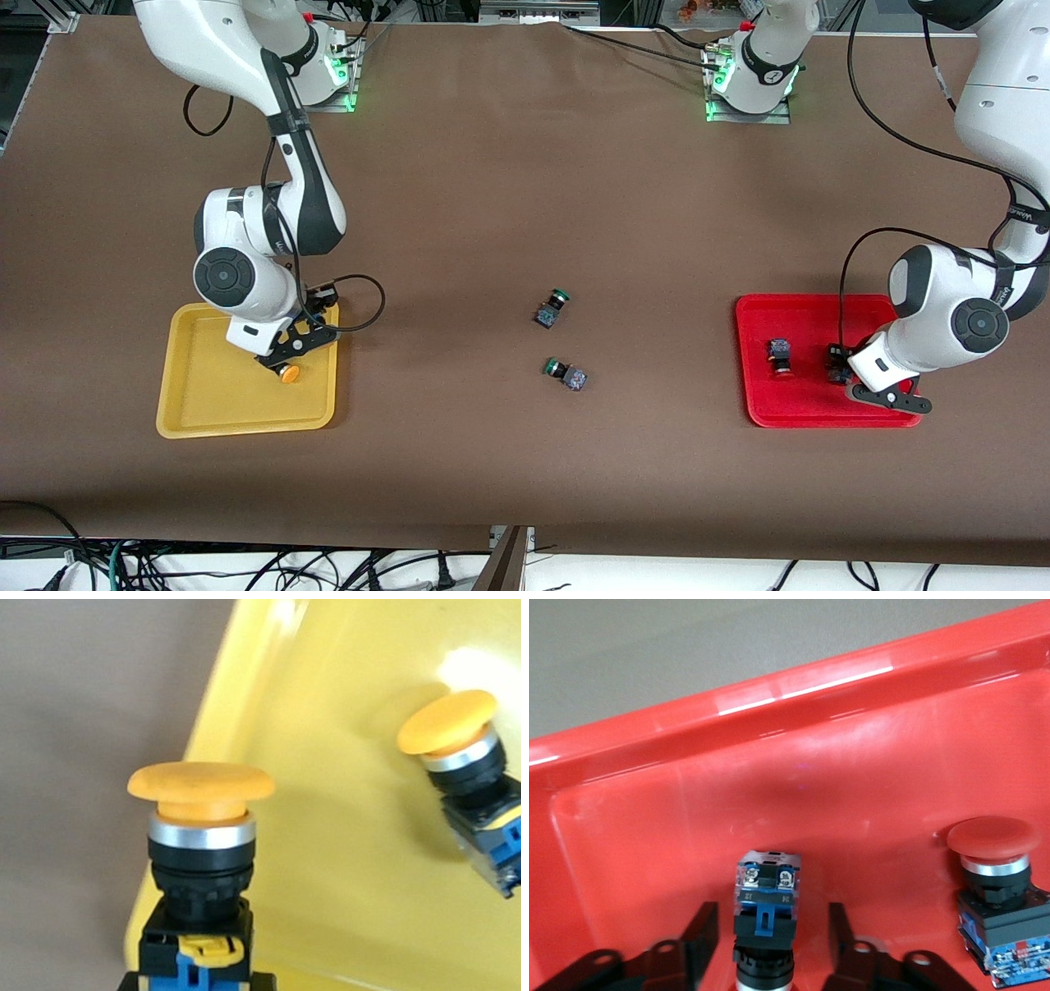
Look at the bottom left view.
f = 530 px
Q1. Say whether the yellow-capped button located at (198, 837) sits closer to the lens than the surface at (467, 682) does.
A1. yes

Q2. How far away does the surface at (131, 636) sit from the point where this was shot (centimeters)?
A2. 20.7 cm

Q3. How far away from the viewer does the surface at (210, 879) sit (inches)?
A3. 5.1 in

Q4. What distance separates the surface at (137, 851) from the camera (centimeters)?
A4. 23.3 cm

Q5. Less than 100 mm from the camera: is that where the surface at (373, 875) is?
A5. no

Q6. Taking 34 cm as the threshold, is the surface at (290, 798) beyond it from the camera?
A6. no

